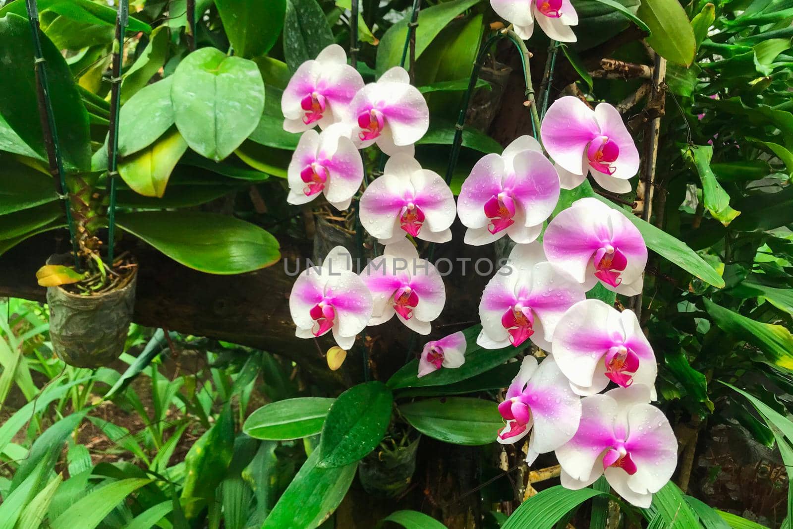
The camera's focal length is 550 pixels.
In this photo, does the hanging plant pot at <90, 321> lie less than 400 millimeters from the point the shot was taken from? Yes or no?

no

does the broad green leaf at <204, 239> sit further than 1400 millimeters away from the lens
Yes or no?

no

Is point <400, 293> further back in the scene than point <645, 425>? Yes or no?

yes

